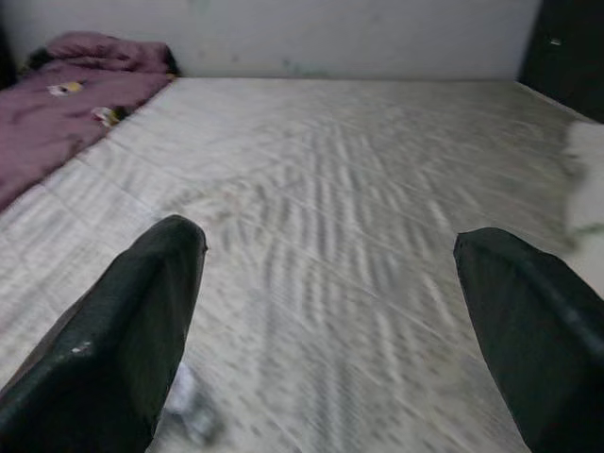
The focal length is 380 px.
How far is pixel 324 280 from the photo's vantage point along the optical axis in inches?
19.58

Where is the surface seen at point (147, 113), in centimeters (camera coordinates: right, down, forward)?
(-41.6, -29.6, 104.7)

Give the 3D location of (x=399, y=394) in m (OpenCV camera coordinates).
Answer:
(0.093, 0.162, 0.366)

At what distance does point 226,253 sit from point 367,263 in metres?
0.20

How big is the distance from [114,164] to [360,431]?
2.281 ft

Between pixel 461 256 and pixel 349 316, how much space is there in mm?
358

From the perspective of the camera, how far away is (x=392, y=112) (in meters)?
1.07

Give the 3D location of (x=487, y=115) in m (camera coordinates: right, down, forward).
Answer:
(0.516, -0.297, 1.066)

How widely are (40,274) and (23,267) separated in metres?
0.03

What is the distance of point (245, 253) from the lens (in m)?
0.54

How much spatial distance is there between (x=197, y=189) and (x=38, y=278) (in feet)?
0.94

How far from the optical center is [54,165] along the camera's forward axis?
30.35 inches

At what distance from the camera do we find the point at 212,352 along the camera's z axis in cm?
40.3

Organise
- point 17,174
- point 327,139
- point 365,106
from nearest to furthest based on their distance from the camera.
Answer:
point 17,174 → point 327,139 → point 365,106

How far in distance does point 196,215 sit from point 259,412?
1.178 ft

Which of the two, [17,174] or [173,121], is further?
[173,121]

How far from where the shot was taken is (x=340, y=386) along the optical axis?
37.1cm

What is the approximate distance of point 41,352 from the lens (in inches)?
2.14

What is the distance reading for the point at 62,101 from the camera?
41.04 inches

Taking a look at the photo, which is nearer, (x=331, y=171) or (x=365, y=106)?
(x=331, y=171)

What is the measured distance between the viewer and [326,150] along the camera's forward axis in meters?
0.85

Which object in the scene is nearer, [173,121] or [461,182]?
[461,182]

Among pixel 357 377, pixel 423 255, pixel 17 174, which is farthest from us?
pixel 17 174
